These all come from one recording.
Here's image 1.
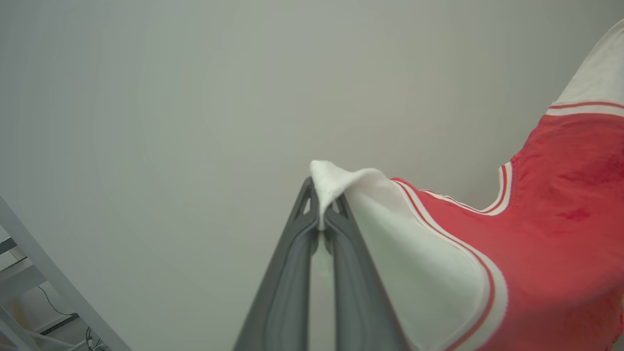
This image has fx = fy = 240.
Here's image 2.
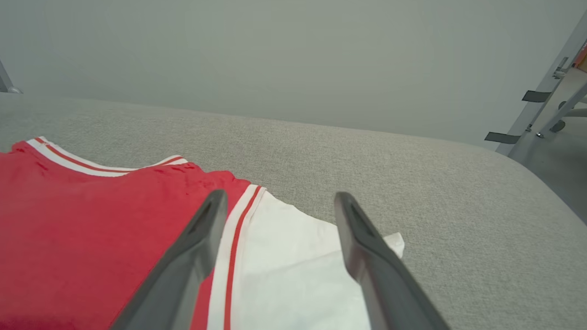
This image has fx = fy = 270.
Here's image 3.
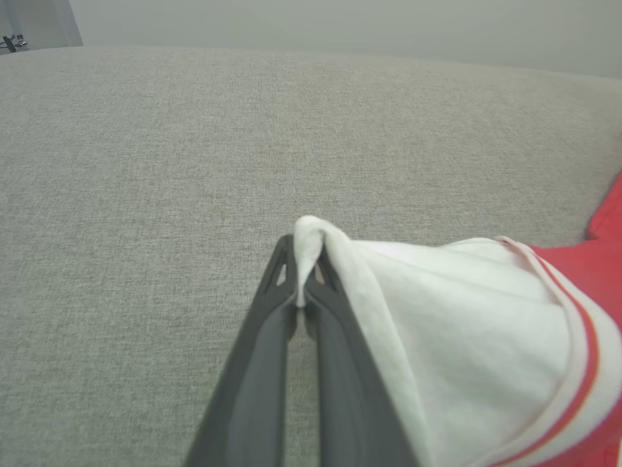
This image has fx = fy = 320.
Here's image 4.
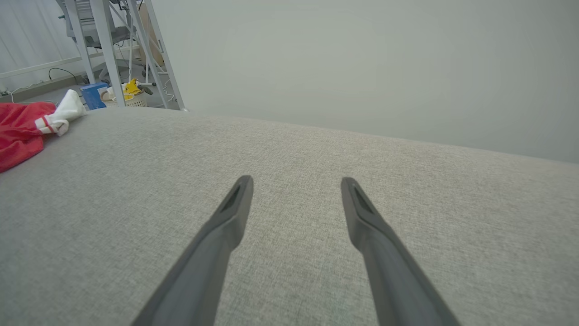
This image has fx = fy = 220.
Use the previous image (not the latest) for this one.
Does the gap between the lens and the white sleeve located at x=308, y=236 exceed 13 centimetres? nope
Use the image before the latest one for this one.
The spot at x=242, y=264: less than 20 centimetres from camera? yep
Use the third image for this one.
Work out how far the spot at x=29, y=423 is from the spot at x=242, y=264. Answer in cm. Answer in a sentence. As the crow flies, the spot at x=29, y=423 to the spot at x=242, y=264 is 10 centimetres.
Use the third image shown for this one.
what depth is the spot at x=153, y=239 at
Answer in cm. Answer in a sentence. The distance between the lens and the spot at x=153, y=239 is 16 centimetres.
